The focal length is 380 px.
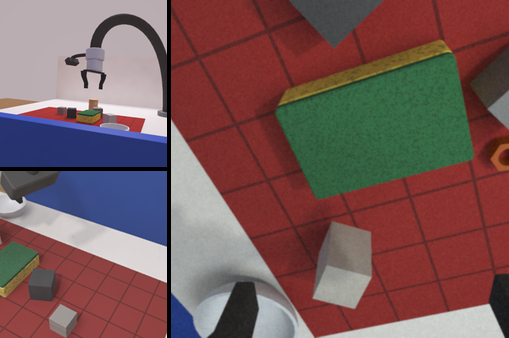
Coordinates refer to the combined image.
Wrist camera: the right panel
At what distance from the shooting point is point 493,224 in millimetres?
271

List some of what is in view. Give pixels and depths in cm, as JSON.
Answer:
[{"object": "sponge", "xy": [378, 121], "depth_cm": 19.8}, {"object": "block", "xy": [343, 265], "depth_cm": 24.4}, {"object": "bowl", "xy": [267, 318], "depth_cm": 33.4}]

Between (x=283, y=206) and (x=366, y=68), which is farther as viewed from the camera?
(x=283, y=206)

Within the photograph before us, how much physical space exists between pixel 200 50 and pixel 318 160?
3.61 inches

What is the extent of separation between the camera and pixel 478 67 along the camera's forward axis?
21.2 centimetres

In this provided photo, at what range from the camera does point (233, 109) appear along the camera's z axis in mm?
234

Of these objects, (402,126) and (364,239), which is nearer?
(402,126)

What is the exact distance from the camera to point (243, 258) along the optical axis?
0.305 metres

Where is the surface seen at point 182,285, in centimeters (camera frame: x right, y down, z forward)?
(-13.5, 10.0, 32.6)

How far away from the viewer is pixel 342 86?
7.55 inches

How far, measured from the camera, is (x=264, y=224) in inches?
11.12

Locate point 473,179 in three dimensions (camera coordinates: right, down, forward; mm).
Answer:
(90, 7, 251)

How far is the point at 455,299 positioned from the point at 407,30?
22.5cm

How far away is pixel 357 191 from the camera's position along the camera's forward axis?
26.1cm

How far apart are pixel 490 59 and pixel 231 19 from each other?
145 mm

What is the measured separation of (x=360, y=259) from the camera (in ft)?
0.832

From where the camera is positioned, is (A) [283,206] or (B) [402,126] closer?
(B) [402,126]

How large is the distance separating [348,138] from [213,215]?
0.447 feet
